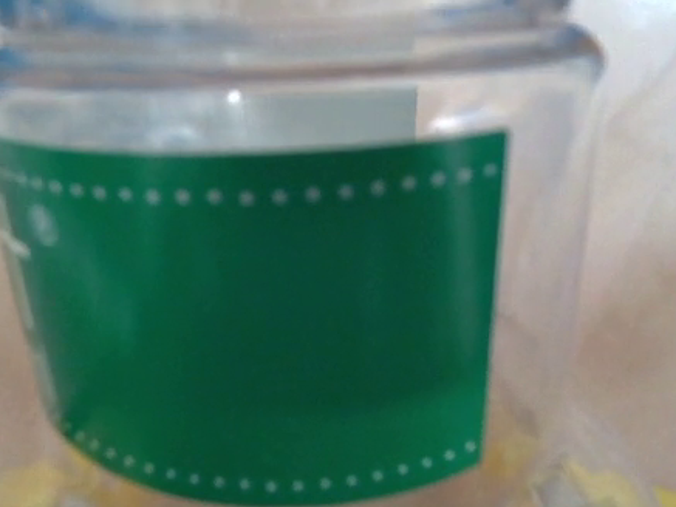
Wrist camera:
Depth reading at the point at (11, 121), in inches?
4.6 inches.
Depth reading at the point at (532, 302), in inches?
5.3 inches.
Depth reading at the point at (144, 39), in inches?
4.6 inches.
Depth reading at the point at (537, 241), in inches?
5.4 inches.
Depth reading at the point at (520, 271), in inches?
5.3 inches.
